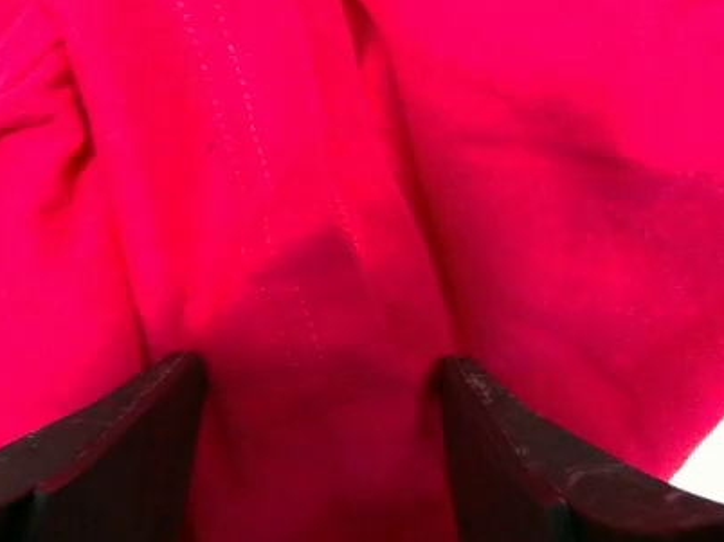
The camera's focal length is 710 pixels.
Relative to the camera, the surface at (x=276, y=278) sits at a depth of 13 cm.
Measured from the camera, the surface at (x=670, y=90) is 12 cm away.
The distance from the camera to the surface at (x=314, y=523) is 13 cm.
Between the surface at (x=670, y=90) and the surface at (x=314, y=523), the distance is 10 cm.
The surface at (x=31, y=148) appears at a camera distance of 13 cm.
